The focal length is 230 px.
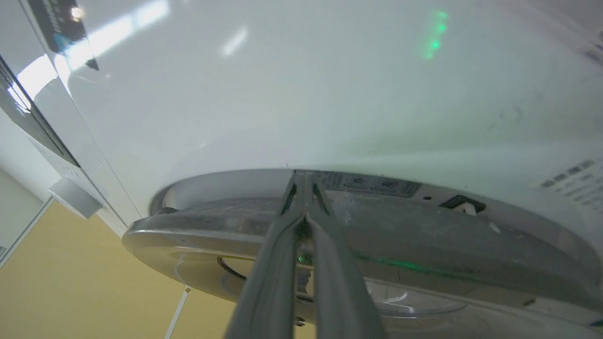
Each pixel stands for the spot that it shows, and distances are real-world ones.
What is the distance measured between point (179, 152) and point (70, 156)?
12.7cm

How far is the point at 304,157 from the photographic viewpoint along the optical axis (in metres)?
0.120

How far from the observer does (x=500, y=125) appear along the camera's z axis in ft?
0.284

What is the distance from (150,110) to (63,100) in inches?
2.45

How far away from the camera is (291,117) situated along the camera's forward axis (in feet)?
0.331

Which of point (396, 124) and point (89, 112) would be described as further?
point (89, 112)

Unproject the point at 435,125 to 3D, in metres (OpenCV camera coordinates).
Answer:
(0.054, -0.016, 0.092)

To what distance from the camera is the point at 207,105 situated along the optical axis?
0.105 metres

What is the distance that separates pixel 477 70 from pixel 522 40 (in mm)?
13

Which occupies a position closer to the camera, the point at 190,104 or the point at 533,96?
the point at 533,96

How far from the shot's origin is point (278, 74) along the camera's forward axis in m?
0.086

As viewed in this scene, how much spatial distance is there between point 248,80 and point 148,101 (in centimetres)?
5.8

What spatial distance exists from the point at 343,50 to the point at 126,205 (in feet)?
0.860

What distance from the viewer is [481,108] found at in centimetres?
8.3

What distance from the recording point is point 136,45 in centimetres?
8.9

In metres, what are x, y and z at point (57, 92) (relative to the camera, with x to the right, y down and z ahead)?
(-0.137, -0.041, 0.123)

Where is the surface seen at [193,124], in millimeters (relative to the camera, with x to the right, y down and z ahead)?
(-54, -22, 117)

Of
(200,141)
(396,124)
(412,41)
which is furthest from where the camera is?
(200,141)

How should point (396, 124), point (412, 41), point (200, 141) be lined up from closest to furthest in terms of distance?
point (412, 41) < point (396, 124) < point (200, 141)

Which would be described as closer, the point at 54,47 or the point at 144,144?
the point at 54,47

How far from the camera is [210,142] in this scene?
0.125 m

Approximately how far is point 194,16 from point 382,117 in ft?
0.251

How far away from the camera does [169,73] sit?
0.314 feet
